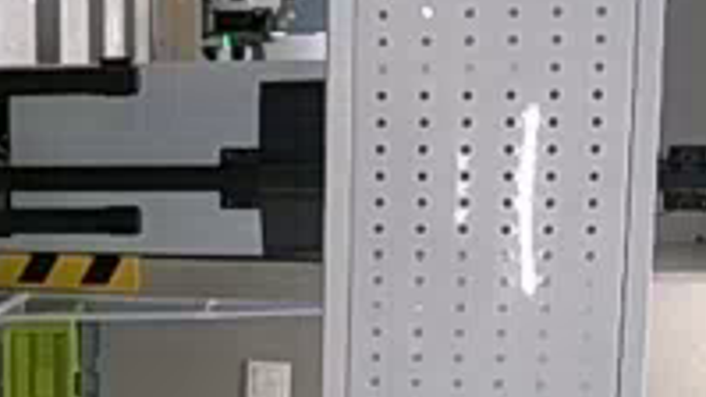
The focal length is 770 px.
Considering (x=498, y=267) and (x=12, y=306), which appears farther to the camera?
(x=12, y=306)

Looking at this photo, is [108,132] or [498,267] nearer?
[498,267]

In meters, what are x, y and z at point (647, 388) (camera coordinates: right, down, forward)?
(0.766, 0.509, 2.232)

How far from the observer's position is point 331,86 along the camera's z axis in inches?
18.39

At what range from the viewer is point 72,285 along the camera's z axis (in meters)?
2.06

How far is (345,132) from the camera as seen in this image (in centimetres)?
47.0

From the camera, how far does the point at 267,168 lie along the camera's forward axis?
137.2 cm

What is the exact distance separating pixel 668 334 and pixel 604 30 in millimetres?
1926

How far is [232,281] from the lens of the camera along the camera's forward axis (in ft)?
7.10

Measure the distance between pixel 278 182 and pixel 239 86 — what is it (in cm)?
80.9

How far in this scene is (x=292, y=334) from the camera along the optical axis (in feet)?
7.08

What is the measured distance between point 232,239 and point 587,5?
174.4 cm

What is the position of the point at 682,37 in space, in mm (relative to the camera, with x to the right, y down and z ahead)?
(1122, -562, 2967)

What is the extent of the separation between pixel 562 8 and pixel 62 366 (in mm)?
1663

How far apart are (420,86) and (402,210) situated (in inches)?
2.92

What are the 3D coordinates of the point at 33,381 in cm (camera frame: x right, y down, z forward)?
(-79.4, 45.9, 180.3)

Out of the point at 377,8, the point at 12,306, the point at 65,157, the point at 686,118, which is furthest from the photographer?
the point at 686,118

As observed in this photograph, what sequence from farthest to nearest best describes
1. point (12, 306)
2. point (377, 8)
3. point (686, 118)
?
point (686, 118)
point (12, 306)
point (377, 8)

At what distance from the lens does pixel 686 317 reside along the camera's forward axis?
222.2cm

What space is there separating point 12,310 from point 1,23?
1.12 metres

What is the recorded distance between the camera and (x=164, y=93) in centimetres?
210.4

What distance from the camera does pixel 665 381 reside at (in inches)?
87.76

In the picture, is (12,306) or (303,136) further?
(12,306)
